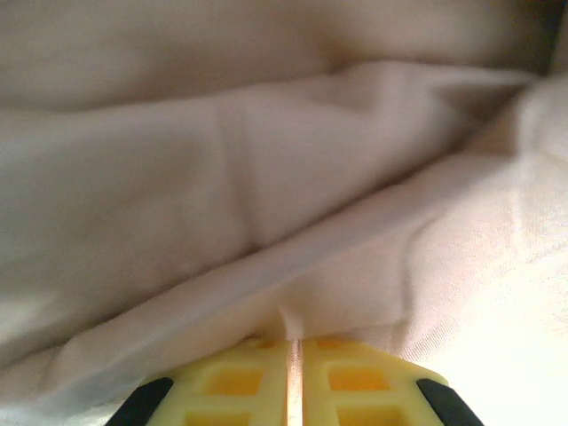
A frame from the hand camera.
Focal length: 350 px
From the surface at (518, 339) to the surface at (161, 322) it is 4.0 inches.
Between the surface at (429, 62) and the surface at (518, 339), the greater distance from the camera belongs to the surface at (518, 339).
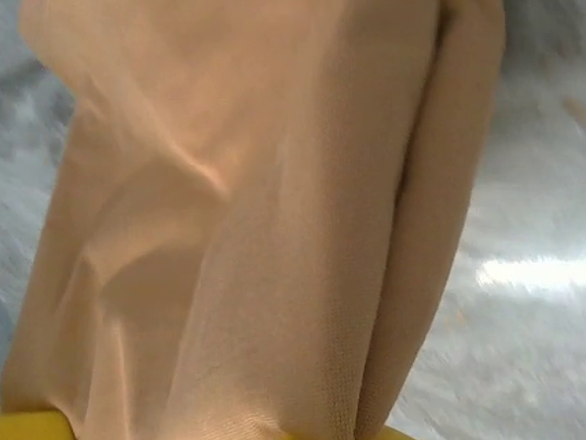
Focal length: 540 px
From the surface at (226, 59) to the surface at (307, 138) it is 3.9 inches.
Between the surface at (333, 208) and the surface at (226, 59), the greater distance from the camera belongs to the surface at (226, 59).
